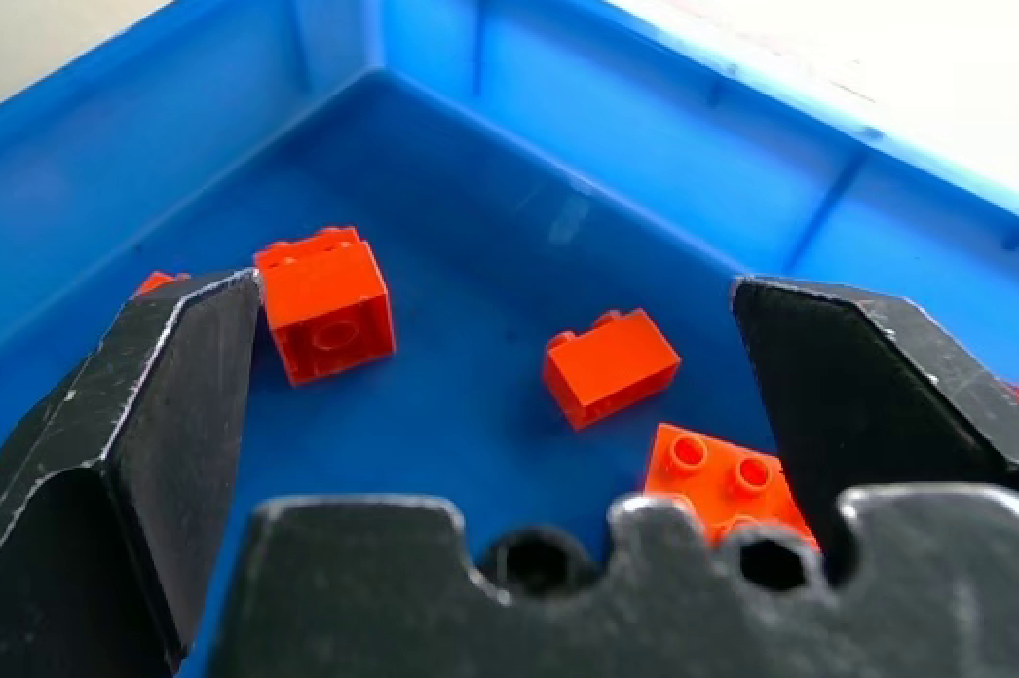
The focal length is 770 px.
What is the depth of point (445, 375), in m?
0.21
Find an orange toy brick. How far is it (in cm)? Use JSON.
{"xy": [603, 369], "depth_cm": 19.6}
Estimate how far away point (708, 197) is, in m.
0.23
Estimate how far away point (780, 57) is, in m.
0.31
